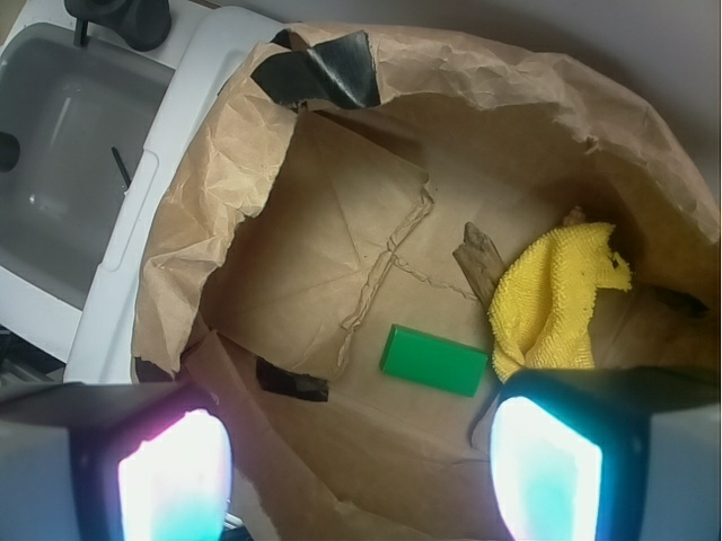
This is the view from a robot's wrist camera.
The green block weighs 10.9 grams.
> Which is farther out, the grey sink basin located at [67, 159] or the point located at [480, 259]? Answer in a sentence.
The grey sink basin is the more distant one.
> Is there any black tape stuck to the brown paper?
Yes, there is.
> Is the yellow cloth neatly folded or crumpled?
Crumpled.
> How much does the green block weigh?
The green block weighs 10.9 grams.
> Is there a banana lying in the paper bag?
No, there isn't.
